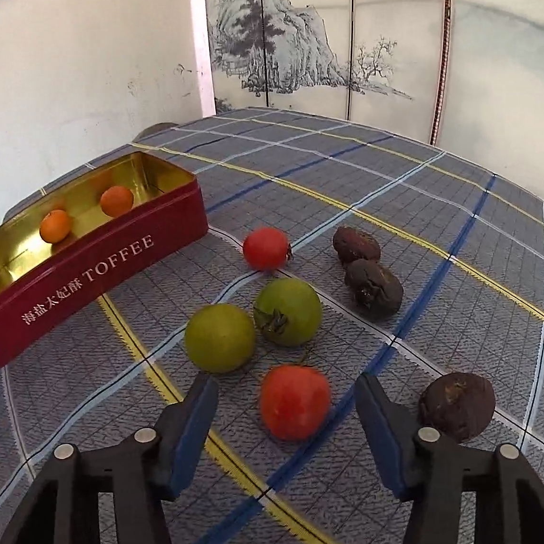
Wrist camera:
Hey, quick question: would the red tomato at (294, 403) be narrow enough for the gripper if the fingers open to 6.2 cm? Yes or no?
yes
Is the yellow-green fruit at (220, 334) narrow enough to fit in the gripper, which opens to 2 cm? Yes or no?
no
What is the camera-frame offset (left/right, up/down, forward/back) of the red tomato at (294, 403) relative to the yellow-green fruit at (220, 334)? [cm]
3.4 to the right / 2.6 down / 2.0 back
